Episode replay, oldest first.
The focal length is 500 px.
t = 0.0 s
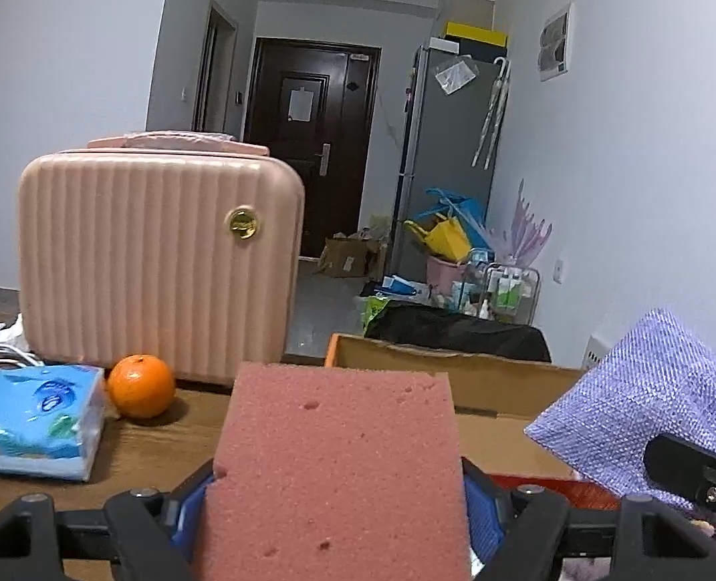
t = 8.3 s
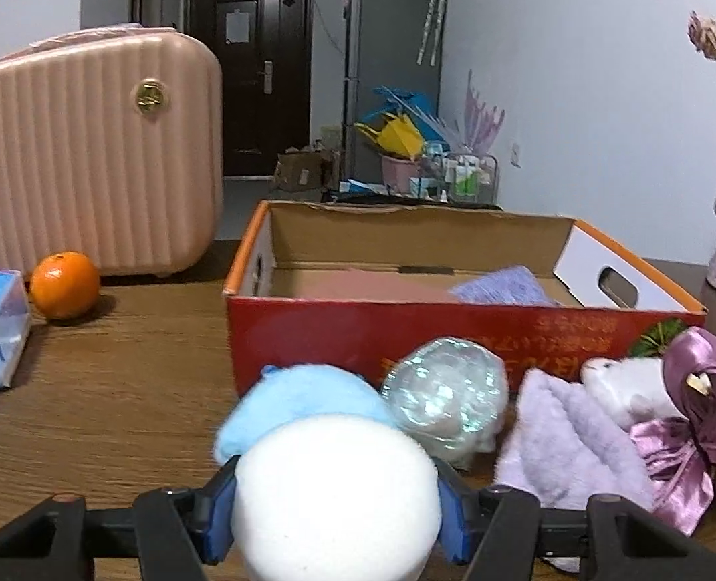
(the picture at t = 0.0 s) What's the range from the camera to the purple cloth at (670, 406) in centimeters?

16.5 cm

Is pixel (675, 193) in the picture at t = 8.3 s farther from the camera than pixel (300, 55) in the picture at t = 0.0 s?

no

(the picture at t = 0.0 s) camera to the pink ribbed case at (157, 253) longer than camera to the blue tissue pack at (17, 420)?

yes

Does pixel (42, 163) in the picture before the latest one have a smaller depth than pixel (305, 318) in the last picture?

no

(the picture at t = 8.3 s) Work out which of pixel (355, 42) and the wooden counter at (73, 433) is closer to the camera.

the wooden counter at (73, 433)

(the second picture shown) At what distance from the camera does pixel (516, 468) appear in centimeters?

21.8 cm

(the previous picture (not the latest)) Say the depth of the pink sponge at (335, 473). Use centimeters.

12.3 cm

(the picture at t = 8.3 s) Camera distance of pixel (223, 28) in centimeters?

407.5 cm

